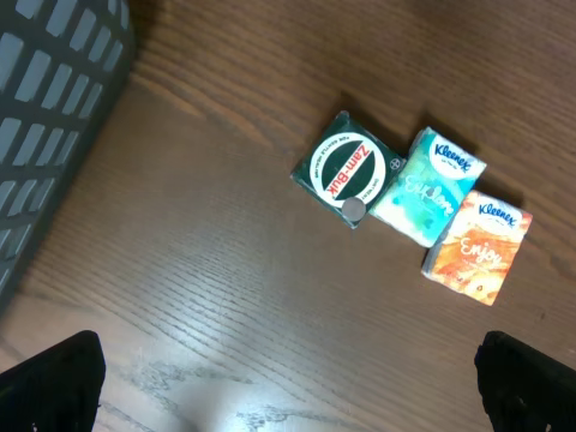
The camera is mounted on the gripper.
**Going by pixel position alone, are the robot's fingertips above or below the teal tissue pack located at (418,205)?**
The robot's fingertips appear below the teal tissue pack located at (418,205) in the 2D image.

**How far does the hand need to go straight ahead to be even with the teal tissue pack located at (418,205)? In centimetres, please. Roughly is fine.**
Around 18 centimetres forward.

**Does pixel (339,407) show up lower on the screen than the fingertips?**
Yes.

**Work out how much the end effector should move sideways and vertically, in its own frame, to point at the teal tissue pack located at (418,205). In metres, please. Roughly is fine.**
To line the gripper up with the teal tissue pack located at (418,205) in its own frame, it should move 0.10 metres to the right and 0.04 metres down.

